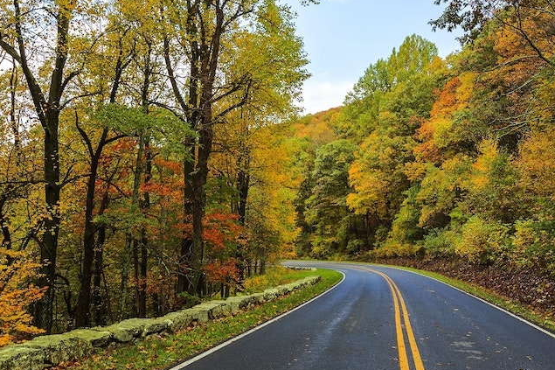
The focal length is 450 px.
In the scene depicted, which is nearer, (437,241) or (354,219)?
(437,241)

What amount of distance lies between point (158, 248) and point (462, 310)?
10.6 metres

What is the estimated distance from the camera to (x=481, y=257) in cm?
2411

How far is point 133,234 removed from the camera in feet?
48.7

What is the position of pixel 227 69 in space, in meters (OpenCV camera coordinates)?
(-1.86, -4.35, 16.23)

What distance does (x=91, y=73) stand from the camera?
13.2 meters

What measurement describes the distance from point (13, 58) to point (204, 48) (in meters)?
5.57

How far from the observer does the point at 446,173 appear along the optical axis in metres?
28.6

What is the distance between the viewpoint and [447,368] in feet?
22.7

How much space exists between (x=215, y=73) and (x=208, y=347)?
9121 millimetres

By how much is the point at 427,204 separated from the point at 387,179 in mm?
6343

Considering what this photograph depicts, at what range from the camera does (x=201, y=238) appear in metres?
14.2

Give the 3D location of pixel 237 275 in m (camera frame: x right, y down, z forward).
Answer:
(-1.52, 3.31, 17.37)

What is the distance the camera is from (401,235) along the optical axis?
130ft

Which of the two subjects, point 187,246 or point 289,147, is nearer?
point 187,246

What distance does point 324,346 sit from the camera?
844 centimetres

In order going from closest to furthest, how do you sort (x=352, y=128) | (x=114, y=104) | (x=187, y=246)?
(x=114, y=104)
(x=187, y=246)
(x=352, y=128)

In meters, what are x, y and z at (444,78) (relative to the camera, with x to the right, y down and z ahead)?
(14.42, -9.36, 37.81)

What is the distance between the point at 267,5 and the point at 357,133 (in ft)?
118

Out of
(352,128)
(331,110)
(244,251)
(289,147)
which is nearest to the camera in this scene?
(244,251)

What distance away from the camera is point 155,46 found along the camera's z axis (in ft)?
47.5

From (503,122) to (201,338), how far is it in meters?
18.3

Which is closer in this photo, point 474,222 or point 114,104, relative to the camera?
point 114,104
